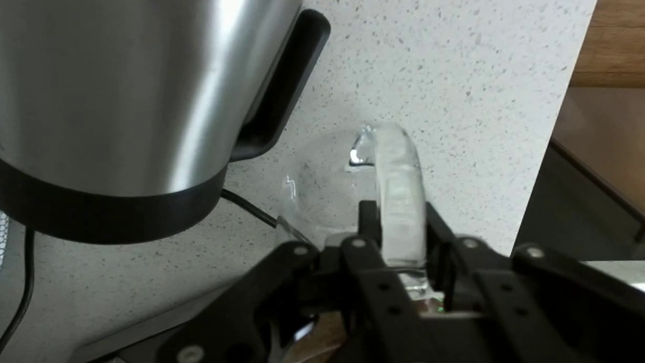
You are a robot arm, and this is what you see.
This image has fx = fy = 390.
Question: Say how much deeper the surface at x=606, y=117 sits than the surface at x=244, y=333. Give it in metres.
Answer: 0.769 metres

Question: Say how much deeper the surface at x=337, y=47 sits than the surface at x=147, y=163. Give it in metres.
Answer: 0.095 metres

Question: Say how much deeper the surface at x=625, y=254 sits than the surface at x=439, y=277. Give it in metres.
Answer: 0.327 metres

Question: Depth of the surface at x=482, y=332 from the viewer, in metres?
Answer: 0.091 metres

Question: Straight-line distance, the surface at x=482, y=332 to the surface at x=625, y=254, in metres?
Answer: 0.510 metres

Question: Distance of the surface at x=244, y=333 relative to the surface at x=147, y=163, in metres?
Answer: 0.122 metres

